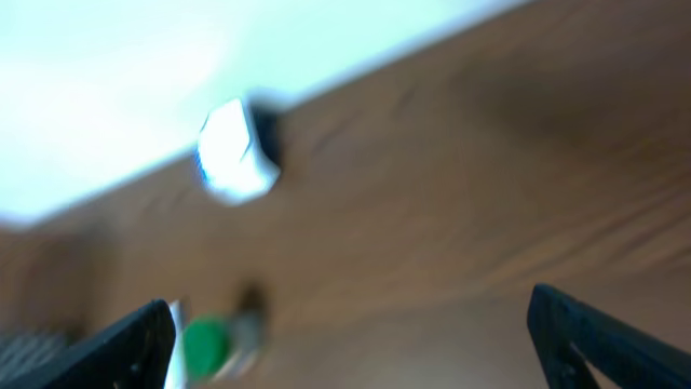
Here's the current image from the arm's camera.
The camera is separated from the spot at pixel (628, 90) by thirty-six centimetres.
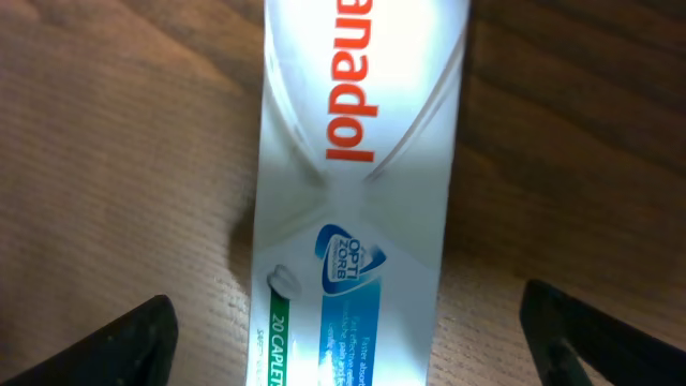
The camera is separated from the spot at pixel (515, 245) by ten centimetres.
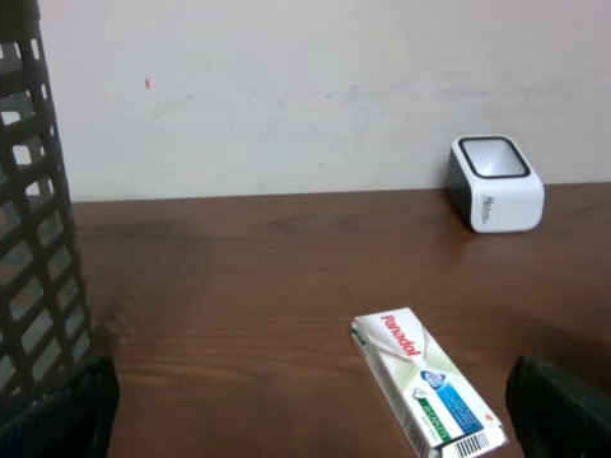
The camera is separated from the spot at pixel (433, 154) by fifty-nine centimetres.
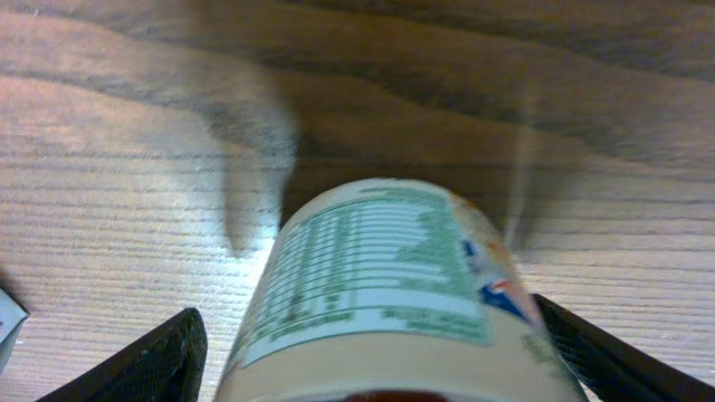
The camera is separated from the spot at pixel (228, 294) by twelve centimetres.
